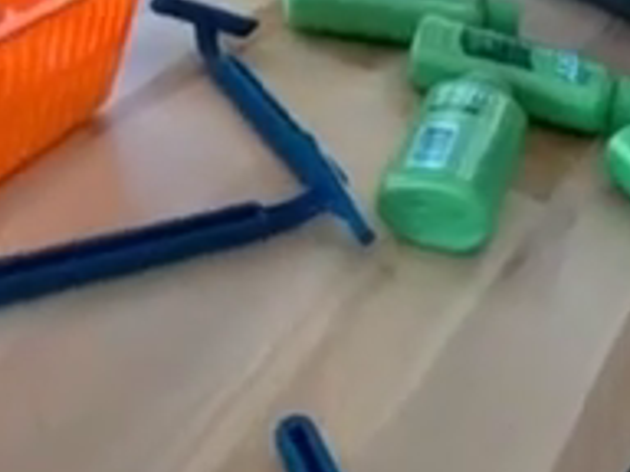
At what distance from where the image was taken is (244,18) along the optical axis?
0.44m

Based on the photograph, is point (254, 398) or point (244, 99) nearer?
point (254, 398)

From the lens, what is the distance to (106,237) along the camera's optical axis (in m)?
0.32

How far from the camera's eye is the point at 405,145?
36.7 centimetres

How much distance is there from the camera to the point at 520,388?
30.4 centimetres

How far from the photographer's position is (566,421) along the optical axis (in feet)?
0.96

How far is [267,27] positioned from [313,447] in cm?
24.5

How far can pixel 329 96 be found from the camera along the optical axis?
0.43 meters

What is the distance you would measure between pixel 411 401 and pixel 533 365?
4.3 centimetres

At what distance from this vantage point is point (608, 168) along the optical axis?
1.323 feet

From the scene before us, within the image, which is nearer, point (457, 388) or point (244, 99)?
point (457, 388)

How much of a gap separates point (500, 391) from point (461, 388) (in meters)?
0.01

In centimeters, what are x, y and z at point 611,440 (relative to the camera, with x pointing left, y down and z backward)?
(-8.3, 5.8, -29.0)

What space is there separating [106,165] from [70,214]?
0.097 feet

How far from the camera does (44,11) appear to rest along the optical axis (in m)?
0.32

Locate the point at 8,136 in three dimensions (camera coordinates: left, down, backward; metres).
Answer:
(0.084, -0.028, -0.340)

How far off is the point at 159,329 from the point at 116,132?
0.10m

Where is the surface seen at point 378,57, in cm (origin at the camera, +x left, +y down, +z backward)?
(-2.8, -7.5, -46.2)

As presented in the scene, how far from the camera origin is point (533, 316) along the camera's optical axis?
33.1 centimetres
